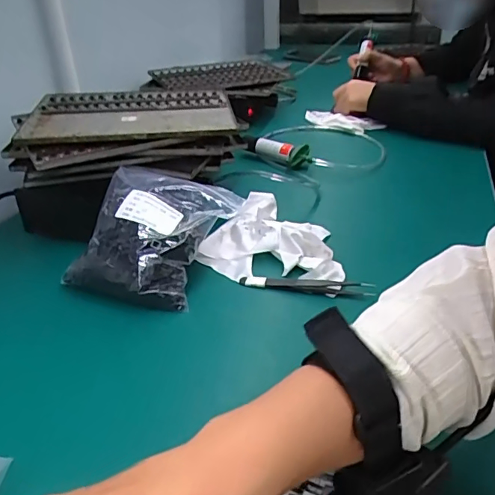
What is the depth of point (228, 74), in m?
0.959
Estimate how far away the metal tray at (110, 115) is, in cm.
61.4
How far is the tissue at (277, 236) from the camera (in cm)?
52.6
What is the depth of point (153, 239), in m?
0.462
